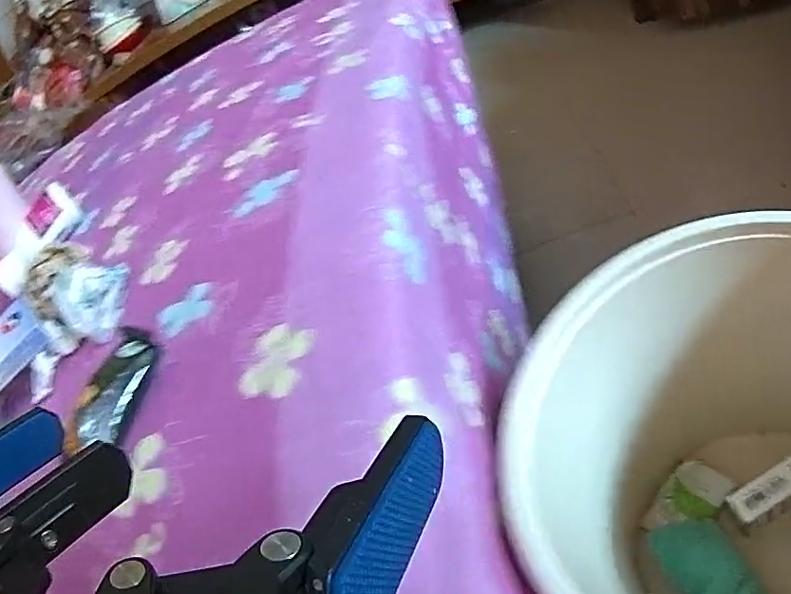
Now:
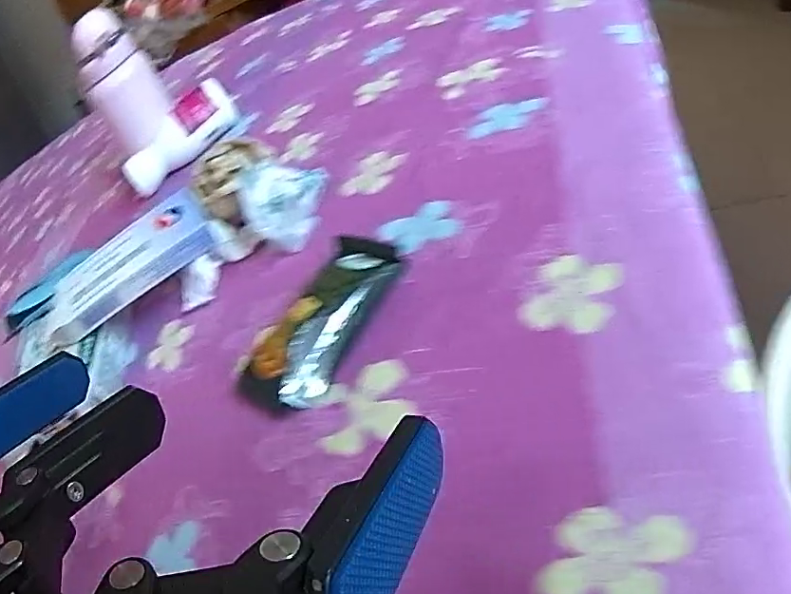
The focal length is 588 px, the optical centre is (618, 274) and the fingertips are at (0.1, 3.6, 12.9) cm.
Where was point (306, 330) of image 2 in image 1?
[95, 414]
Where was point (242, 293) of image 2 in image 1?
[70, 384]
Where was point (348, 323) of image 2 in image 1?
[128, 404]
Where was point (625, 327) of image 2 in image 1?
[309, 389]
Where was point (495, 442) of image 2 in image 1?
[210, 504]
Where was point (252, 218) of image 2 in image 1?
[67, 317]
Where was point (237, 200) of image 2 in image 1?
[55, 302]
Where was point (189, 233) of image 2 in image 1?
[25, 335]
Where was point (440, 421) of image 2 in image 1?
[181, 484]
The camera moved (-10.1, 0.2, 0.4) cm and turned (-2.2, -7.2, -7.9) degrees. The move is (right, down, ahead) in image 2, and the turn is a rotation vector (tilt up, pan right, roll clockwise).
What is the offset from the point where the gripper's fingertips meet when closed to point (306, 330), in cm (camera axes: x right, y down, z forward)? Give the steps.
In image 1: (95, 414)
Lens distortion: too large to triangulate
Estimated depth ≈ 20.6 cm
Right of the camera ≈ -12.2 cm
Down from the camera ≈ 2.2 cm
From the fingertips = (right, down, depth) - fingertips = (-12.2, 2.2, 20.6) - (0.1, 3.6, 12.9) = (-12.3, -1.4, 7.7) cm
Between the fingers? no
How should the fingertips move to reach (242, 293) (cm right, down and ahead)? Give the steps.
In image 1: (70, 384)
Lens distortion: too large to triangulate
Estimated depth ≈ 26.8 cm
Right of the camera ≈ -20.1 cm
Down from the camera ≈ 1.0 cm
From the fingertips = (right, down, depth) - fingertips = (-20.1, 1.0, 26.8) - (0.1, 3.6, 12.9) = (-20.2, -2.6, 13.9) cm
Between the fingers? no
